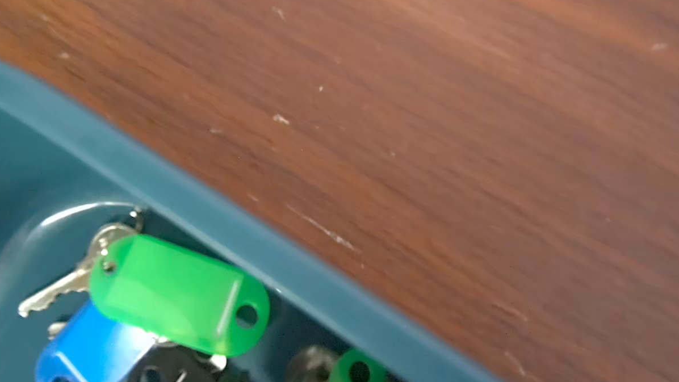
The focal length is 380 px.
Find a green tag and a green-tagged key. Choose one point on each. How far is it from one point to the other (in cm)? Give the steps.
Green tag: at (356, 381), depth ≈ 9.9 cm
Green-tagged key: at (159, 288), depth ≈ 10.8 cm
Difference in the image plane ≈ 5.8 cm
Depth difference = 10.8 − 9.9 = 0.9 cm
Distance = √(difference in the image plane² + depth difference²) = √(5.8² + 0.9²) = 5.9 cm
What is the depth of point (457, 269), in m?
0.115
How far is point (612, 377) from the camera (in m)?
0.109
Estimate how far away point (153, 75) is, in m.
0.129
